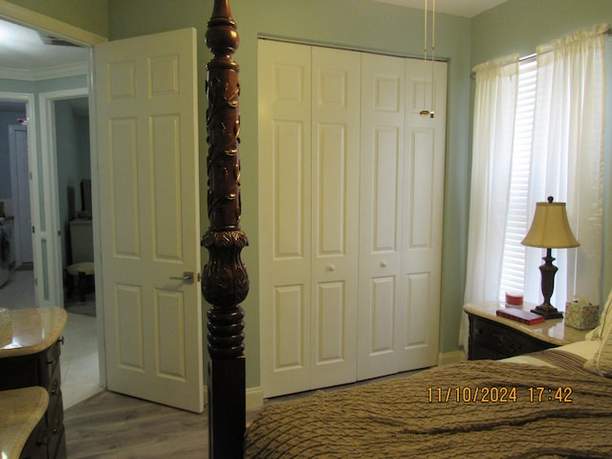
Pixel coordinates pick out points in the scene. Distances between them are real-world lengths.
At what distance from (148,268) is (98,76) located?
4.03ft

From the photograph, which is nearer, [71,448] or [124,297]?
[71,448]

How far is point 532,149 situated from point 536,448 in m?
1.97

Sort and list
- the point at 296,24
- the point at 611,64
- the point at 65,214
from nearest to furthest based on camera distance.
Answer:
1. the point at 611,64
2. the point at 296,24
3. the point at 65,214

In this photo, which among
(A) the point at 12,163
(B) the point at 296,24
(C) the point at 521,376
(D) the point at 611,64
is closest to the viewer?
(C) the point at 521,376

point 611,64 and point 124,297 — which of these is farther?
point 124,297

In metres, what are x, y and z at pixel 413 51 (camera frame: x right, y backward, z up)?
(0.75, -2.87, 1.25)

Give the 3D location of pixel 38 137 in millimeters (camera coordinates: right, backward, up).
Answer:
(-2632, -4039, 909)

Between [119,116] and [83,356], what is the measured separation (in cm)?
210

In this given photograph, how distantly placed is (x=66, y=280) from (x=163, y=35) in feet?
12.7

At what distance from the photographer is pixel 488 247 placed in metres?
2.86

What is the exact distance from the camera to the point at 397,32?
9.23 ft

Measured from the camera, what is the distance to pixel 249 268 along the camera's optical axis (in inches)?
101

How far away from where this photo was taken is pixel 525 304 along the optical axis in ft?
8.15

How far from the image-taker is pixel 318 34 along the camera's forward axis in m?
2.61

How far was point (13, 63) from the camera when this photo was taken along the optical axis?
3799 mm

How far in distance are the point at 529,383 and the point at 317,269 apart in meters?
1.61

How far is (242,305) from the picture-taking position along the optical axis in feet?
8.39

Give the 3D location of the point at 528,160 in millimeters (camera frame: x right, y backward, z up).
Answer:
(1423, -2625, 444)

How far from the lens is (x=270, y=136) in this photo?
259cm

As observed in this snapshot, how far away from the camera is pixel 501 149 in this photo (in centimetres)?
276

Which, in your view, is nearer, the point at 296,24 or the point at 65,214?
the point at 296,24

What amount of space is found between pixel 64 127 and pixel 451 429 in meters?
5.41
